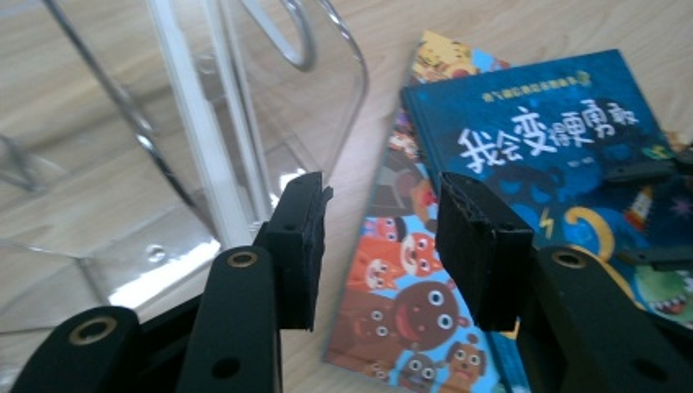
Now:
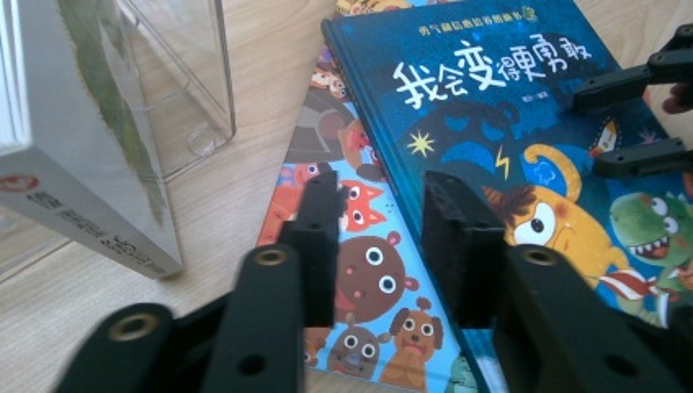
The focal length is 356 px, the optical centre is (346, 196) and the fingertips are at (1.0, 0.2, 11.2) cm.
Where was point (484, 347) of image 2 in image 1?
[519, 379]
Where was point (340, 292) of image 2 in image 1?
[407, 325]
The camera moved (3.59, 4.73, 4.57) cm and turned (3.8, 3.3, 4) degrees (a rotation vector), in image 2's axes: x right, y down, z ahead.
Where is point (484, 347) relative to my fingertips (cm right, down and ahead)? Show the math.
Match in image 1: (519, 379)
Lens distortion: small
Without the rotation = (519, 379) rotated by (-3.8, -3.3, -4) degrees = (513, 392)
Disparity in y = 392 - 347 = 45 px
Pixels from centre = 392 - 196 = 196 px
Depth = (focal length * move down - pixels from centre * move ahead) / disparity = (356 * 4.73 - 196 * 4.57) / 45 = (1683.88 - 895.72) / 45 = 788.16 / 45 = 17.5 cm
Right of the camera = (x - centre x) * depth / focal length = (484 - 346) * 17.5 / 356 = 6.8 cm
Down from the camera = (y - centre y) * depth / focal length = (347 - 196) * 17.5 / 356 = 7.4 cm
Offset = (right, down, depth) - fingertips = (6.8, 7.4, 17.5) - (1.0, 0.2, 11.2) = (5.8, 7.2, 6.3) cm
Between the fingers? no
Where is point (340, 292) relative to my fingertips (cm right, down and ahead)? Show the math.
Match in image 1: (407, 325)
Lens distortion: small
Without the rotation = (407, 325) rotated by (-3.8, -3.3, -4) degrees = (397, 347)
Disparity in x = 397 - 340 = 57 px
Pixels from centre = 397 - 346 = 51 px
Depth = (focal length * move right - pixels from centre * move ahead) / disparity = (356 * 3.59 - 51 * 4.57) / 57 = (1278.04 - 233.07) / 57 = 1044.97 / 57 = 18.3 cm
Right of the camera = (x - centre x) * depth / focal length = (340 - 346) * 18.3 / 356 = -0.3 cm
Down from the camera = (y - centre y) * depth / focal length = (292 - 196) * 18.3 / 356 = 4.9 cm
Offset = (right, down, depth) - fingertips = (-0.3, 4.9, 18.3) - (1.0, 0.2, 11.2) = (-1.3, 4.7, 7.1) cm
Between the fingers? no
